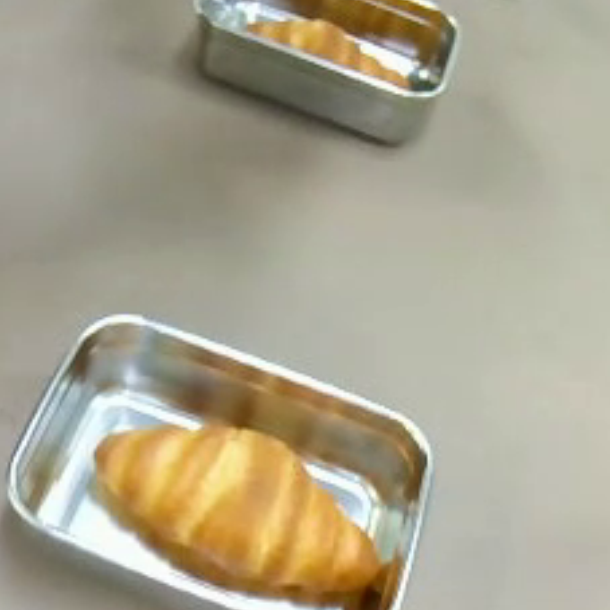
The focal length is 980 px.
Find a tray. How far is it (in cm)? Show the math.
Position in the image: (133, 374)
Endpoints: (179, 607), (271, 362)
Size in the image = √((271 − 179)² + (607 − 362)²) = 262 px
True size ≈ 12.7 cm
Depth = focal length × true size ÷ size in the image = 980 × 12.7 ÷ 262 = 47.5 cm
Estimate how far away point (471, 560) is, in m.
0.499
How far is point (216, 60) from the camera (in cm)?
66.3
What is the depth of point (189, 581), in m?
0.464
